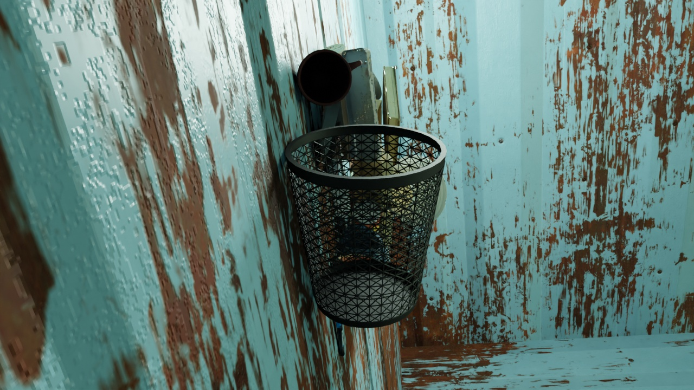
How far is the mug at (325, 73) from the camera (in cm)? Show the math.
Edges: (298, 68), (350, 87)
True size ≈ 9.2 cm
Apparent size = √((350 − 298)² + (87 − 68)²) = 55 px
Focal length ≈ 500 px
Distance = focal length × true size ÷ apparent size = 500 × 9.2 ÷ 55 = 83.6 cm
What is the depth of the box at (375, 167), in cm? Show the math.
Edges: (382, 97), (374, 231)
True size ≈ 31.3 cm
Apparent size = √((382 − 374)² + (231 − 97)²) = 134 px
Distance = focal length × true size ÷ apparent size = 500 × 31.3 ÷ 134 = 116.8 cm
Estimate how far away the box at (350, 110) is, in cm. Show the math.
Edges: (359, 48), (359, 159)
True size ≈ 22.1 cm
Apparent size = 159 − 48 = 111 px
Distance = focal length × true size ÷ apparent size = 500 × 22.1 ÷ 111 = 99.5 cm
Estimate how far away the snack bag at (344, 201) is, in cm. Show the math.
Edges: (343, 189), (343, 217)
True size ≈ 6.4 cm
Apparent size = 217 − 189 = 28 px
Distance = focal length × true size ÷ apparent size = 500 × 6.4 ÷ 28 = 114.3 cm
